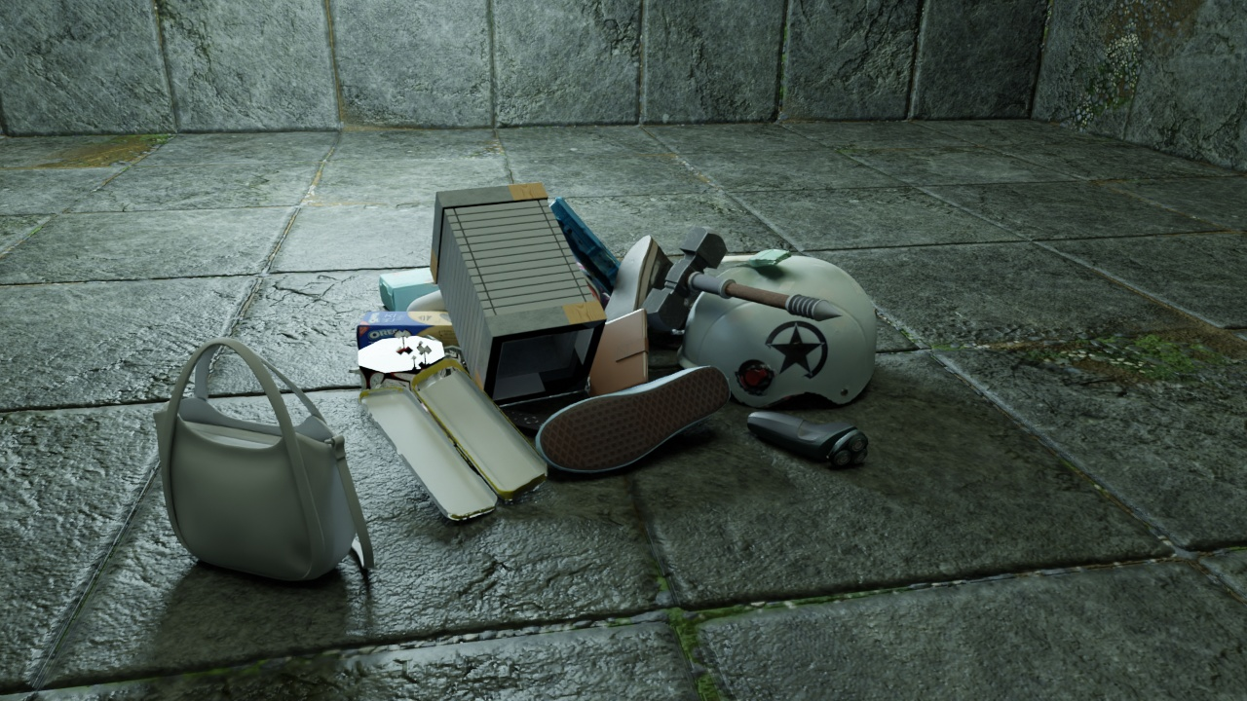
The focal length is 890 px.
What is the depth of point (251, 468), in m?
0.740
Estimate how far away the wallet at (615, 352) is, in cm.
114.4
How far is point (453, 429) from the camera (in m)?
0.941
